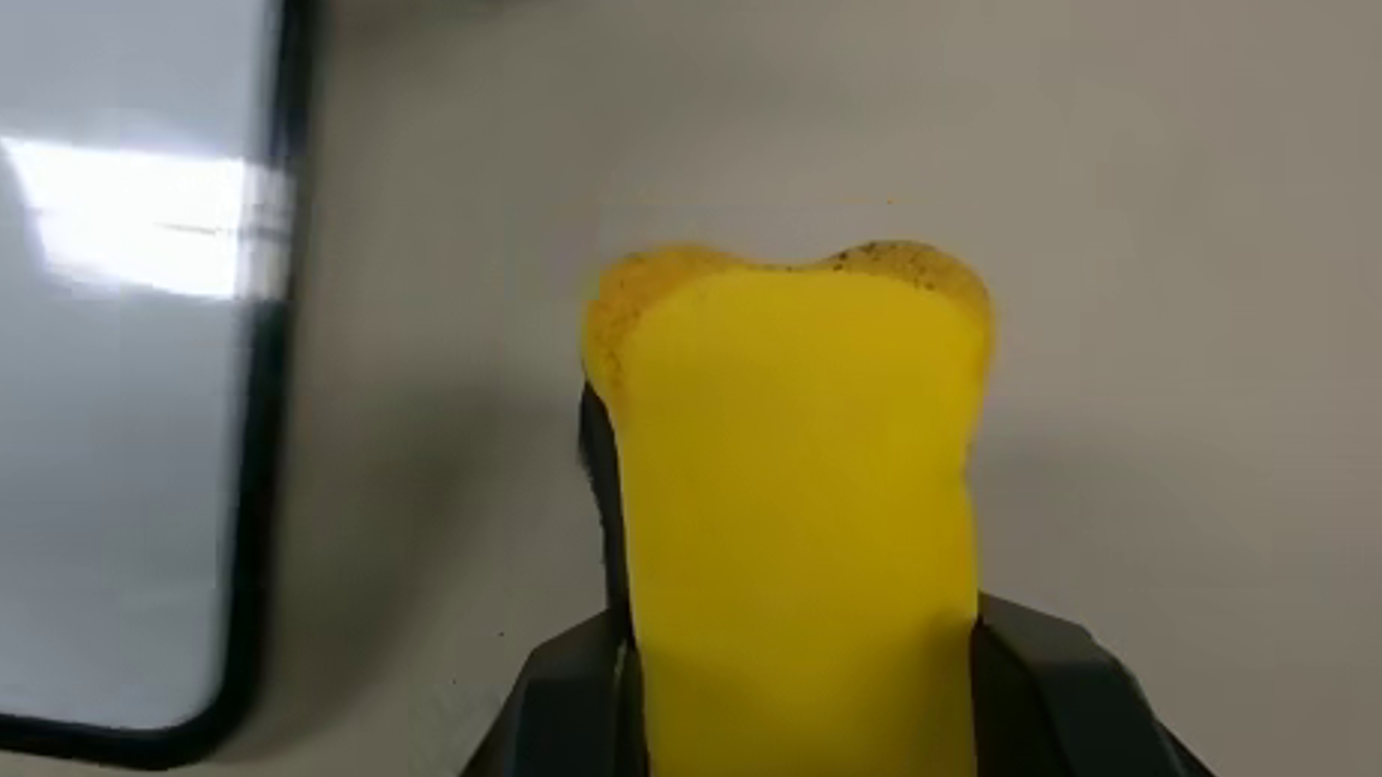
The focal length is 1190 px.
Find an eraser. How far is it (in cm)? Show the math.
Location: (792, 661)
Edges: (642, 679), (969, 670)
Apparent span = sqrt((969 - 642)^2 + (679 - 670)^2) = 327 px
Real span ≈ 2.5 cm
Distance from the camera = focal length * real span / apparent span = 1190 * 2.5 / 327 = 9.1 cm
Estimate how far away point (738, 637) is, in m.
0.09
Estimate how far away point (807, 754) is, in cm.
8.9
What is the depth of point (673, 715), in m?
0.09
